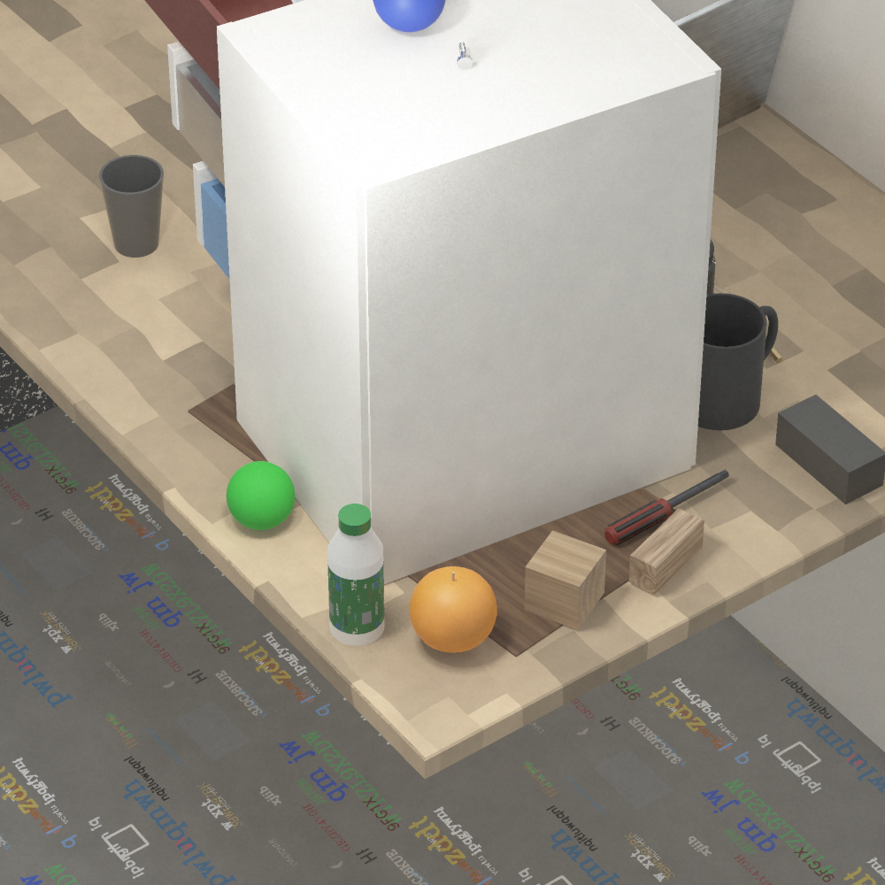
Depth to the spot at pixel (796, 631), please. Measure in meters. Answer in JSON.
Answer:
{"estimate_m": 4.31}
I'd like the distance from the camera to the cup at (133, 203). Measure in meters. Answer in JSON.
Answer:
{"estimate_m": 3.64}
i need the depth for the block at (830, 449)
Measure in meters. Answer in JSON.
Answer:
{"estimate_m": 3.41}
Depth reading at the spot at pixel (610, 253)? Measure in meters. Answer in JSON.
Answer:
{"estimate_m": 3.20}
